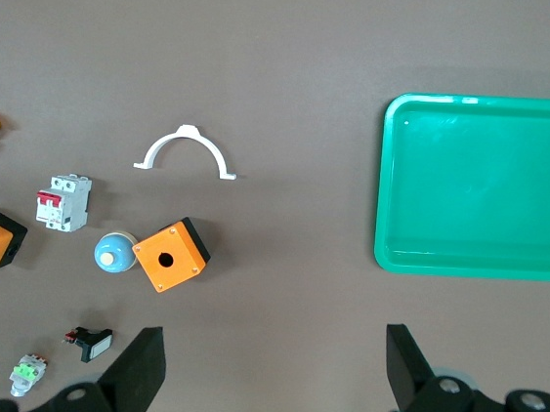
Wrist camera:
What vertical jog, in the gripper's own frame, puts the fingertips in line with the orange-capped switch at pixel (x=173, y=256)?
Down by 2.7 in
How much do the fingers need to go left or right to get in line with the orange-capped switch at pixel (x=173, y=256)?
Left by 6.5 in
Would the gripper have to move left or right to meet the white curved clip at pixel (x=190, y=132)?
Left
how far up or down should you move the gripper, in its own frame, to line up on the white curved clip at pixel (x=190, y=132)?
Up by 4.2 in
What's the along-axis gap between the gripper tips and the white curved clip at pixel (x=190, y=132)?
16.0 in
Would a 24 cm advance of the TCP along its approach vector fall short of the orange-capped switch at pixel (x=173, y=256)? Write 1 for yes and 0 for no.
1
